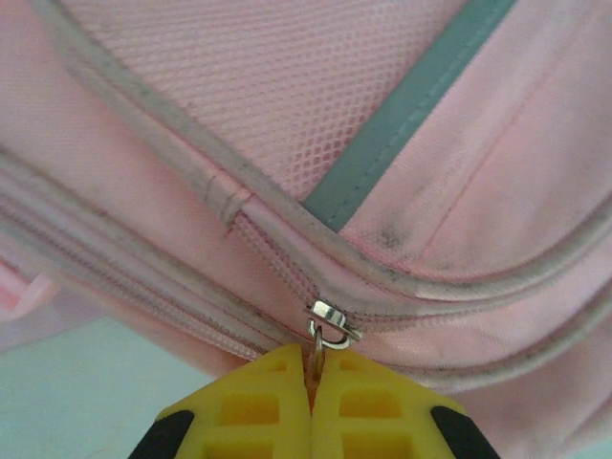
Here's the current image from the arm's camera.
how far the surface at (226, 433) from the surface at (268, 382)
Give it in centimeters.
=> ~1.6 cm.
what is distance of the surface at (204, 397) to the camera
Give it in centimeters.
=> ~6.9 cm.
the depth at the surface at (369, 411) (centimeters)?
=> ~7.2 cm.
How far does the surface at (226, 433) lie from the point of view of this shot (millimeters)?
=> ~59 mm.
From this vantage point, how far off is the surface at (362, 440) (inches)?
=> ~2.3 in.
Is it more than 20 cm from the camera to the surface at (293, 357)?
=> No.
